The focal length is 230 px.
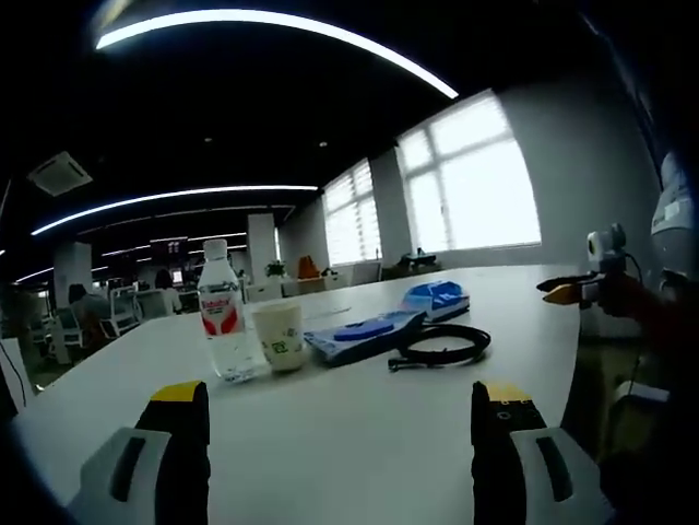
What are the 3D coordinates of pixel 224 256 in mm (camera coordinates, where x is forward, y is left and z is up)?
(255, 146, 27)

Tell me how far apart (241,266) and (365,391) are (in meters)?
5.789

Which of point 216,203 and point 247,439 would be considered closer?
point 247,439

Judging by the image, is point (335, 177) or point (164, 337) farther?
point (335, 177)

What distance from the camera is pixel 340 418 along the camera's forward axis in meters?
0.173

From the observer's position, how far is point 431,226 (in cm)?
284.2

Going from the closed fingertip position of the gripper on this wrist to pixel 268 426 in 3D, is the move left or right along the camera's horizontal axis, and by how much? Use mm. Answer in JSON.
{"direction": "left", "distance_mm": 63}

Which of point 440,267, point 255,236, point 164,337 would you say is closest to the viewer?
point 164,337

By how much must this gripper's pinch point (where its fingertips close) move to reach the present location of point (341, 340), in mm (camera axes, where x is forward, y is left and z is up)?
(228, 2, -46)

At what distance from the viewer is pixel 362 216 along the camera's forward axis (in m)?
4.171

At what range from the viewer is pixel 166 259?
2.715 meters

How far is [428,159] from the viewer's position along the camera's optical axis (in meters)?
2.662

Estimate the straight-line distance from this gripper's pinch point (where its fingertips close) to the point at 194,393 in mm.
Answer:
80

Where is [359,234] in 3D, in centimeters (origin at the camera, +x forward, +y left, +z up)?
(431.7, -29.2, 82.6)

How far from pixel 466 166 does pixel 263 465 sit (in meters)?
2.919

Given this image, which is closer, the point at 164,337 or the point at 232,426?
the point at 232,426

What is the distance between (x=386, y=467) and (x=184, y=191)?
4583mm

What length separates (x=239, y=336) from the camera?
25.4cm

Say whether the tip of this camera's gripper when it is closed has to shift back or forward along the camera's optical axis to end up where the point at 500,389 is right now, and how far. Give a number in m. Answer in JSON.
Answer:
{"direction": "back", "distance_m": 0.047}

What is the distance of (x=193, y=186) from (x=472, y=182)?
4.498 m

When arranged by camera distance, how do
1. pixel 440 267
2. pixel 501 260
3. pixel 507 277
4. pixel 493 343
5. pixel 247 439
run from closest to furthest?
pixel 247 439
pixel 493 343
pixel 507 277
pixel 501 260
pixel 440 267

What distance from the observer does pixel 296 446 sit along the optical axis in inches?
5.40

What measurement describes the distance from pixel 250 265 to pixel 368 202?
3.241 meters

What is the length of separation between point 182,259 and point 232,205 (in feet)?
7.746

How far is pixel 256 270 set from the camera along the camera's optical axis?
5.410 meters

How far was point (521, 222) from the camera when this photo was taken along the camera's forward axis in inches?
69.03

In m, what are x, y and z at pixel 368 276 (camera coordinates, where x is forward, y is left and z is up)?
(2.892, -0.303, 0.029)
